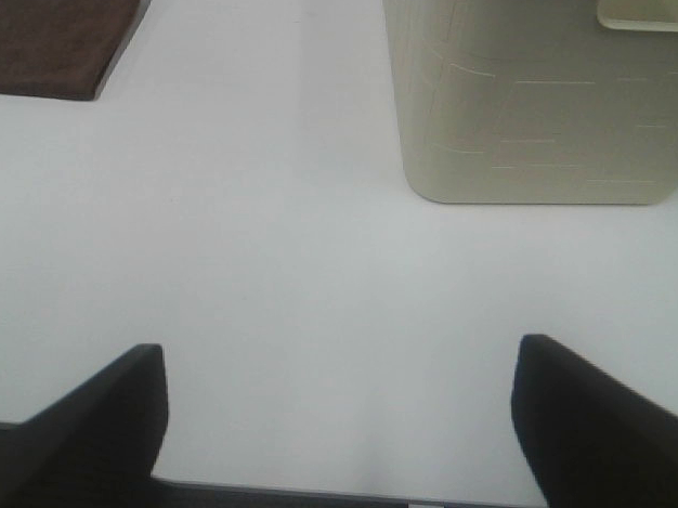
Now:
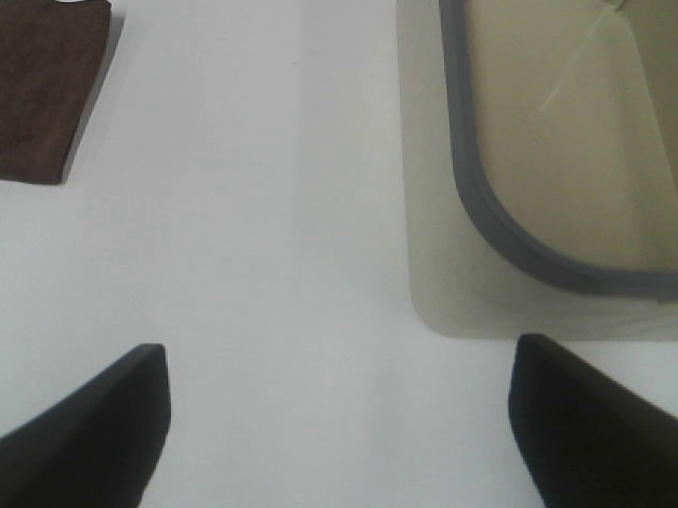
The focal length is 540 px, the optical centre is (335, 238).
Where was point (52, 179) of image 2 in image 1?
[86, 93]
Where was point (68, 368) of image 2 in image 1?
[92, 229]
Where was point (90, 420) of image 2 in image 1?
on the gripper
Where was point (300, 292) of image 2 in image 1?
[304, 176]
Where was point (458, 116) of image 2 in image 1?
out of view
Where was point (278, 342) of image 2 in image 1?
[285, 212]
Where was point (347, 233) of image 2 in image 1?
[345, 134]
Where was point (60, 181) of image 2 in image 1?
[92, 97]
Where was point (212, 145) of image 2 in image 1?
[226, 75]
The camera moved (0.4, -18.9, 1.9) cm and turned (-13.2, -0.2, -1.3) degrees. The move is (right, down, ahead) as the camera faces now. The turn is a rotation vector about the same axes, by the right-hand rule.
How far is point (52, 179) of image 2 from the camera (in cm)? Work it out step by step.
In image 1: (86, 93)
Lens distortion: small
Corrected for the turn = (86, 93) rotated by (13.2, 0.2, 1.3) degrees = (69, -58)
Disparity in y = -58 - 179 = -237 px
Pixels from centre = -58 - 238 = -296 px
Depth = (focal length * move down - pixels from centre * move ahead) / disparity = (540 * (-18.9) - (-296) * 1.9) / (-237) = (-10206 - (-562.4)) / (-237) = -9643.6 / (-237) = 40.7 cm
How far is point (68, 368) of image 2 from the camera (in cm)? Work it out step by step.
In image 1: (92, 229)
Lens distortion: small
Corrected for the turn = (92, 229) rotated by (13.2, 0.2, 1.3) degrees = (88, 96)
Disparity in y = 96 - 368 = -272 px
Pixels from centre = 96 - 238 = -142 px
Depth = (focal length * move down - pixels from centre * move ahead) / disparity = (540 * (-18.9) - (-142) * 1.9) / (-272) = (-10206 - (-269.8)) / (-272) = -9936.2 / (-272) = 36.5 cm
